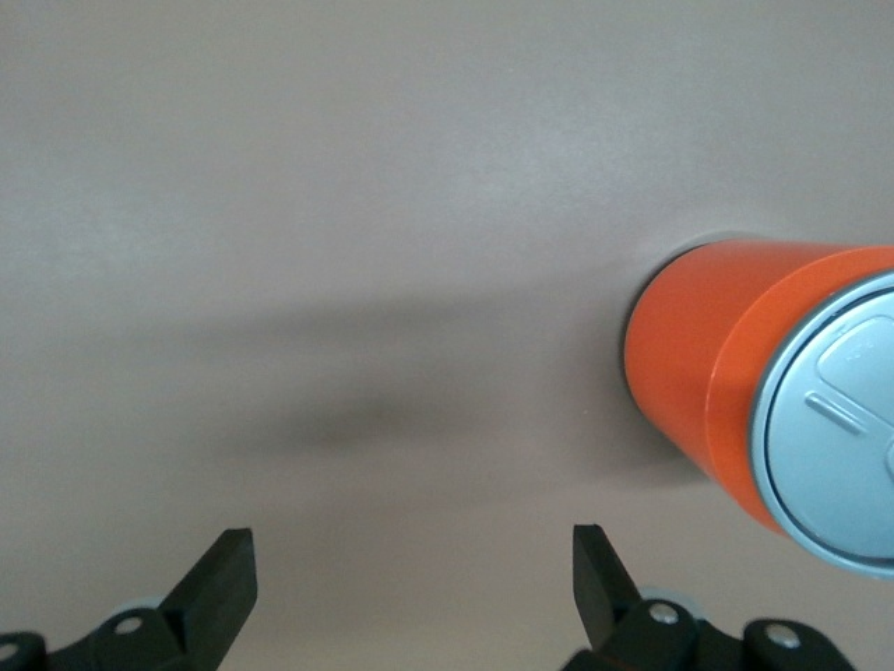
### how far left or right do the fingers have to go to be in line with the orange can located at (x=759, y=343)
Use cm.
Right by 17.3 cm

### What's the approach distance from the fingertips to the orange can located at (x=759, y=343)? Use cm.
12.1 cm

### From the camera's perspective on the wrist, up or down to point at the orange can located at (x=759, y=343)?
Up

